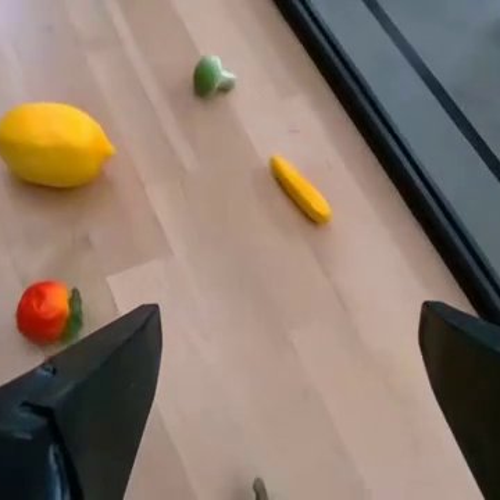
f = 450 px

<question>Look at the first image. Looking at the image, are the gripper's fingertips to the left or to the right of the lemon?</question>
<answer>right</answer>
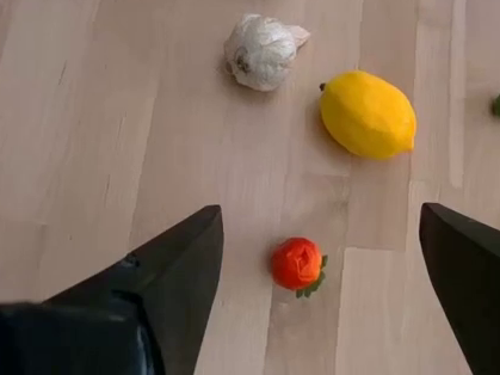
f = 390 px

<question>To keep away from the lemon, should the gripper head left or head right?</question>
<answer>left</answer>
